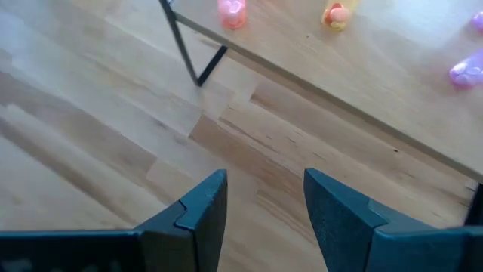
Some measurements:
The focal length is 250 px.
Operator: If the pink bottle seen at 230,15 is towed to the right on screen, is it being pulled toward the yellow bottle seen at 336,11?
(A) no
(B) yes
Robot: (B) yes
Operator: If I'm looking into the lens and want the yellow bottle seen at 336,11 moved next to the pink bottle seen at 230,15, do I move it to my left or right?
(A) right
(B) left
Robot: (A) right
